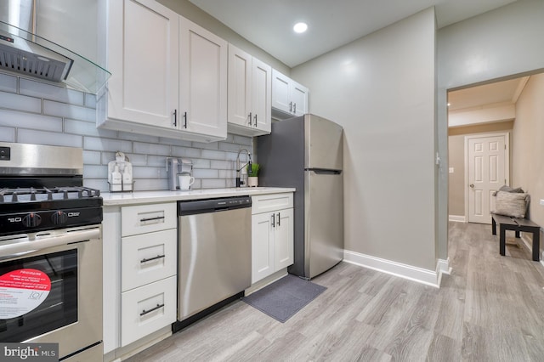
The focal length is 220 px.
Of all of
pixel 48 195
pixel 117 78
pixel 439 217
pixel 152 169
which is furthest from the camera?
pixel 439 217

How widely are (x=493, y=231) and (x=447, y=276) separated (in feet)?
9.89

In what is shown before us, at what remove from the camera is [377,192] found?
2.62 meters

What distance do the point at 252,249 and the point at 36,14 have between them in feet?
6.97

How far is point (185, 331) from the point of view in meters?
1.53

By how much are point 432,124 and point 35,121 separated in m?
3.27

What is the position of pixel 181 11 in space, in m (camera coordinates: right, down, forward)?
(-0.88, -1.64, 2.14)

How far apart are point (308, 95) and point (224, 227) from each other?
240cm

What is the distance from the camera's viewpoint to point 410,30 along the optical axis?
2.39 m

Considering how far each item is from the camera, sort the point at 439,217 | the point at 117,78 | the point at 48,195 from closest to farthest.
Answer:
the point at 48,195, the point at 117,78, the point at 439,217

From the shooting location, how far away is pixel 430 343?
1.44m

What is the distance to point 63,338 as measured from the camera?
1015mm

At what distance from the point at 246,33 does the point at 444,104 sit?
2477 mm

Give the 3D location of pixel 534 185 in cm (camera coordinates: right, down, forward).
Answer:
(403, 7, 339)

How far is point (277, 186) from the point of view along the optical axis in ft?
8.62

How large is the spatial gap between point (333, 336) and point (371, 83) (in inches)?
104

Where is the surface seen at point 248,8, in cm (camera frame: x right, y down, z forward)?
(-24, -178, 229)

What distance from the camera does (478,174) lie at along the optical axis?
5.46m

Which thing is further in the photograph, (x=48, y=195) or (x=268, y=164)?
(x=268, y=164)

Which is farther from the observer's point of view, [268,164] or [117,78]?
[268,164]

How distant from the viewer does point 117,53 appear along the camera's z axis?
4.88 feet

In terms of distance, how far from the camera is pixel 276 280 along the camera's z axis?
2.32 meters
